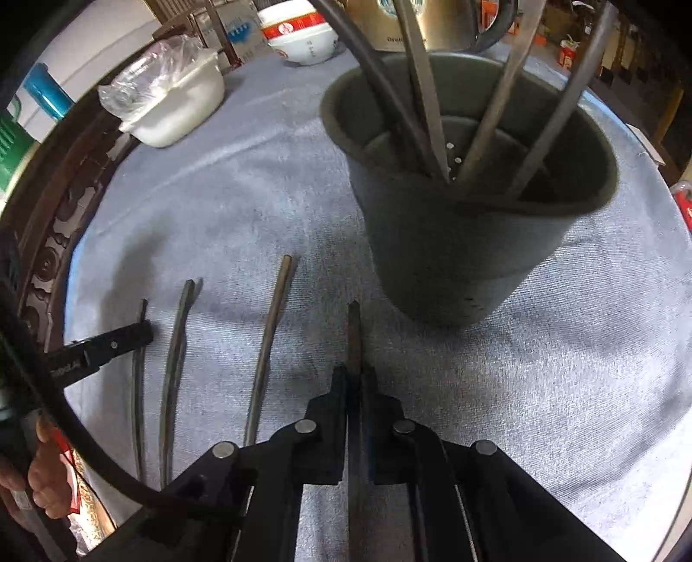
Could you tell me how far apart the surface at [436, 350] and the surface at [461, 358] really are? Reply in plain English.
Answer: They're about 1.3 cm apart.
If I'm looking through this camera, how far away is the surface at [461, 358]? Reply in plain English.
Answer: It's about 12.1 cm away.
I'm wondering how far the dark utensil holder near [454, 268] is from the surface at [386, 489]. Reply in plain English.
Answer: Approximately 11.1 cm.
